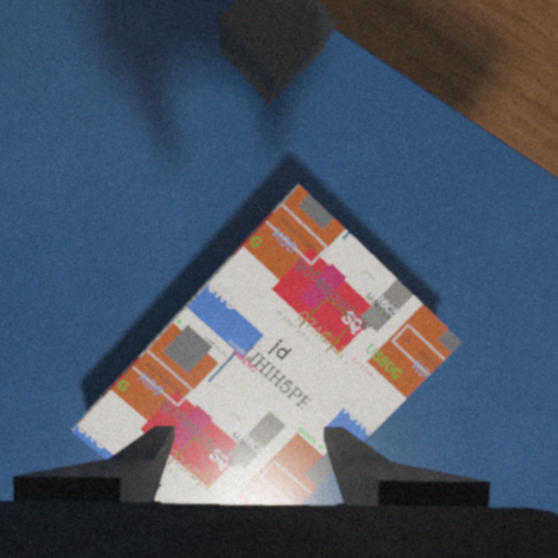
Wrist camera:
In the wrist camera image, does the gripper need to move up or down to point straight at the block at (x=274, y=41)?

up

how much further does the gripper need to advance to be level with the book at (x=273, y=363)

about 10.5 centimetres

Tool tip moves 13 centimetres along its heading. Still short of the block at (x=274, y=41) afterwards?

no

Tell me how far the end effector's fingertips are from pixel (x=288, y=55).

about 18.0 centimetres

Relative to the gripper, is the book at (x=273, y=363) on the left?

no

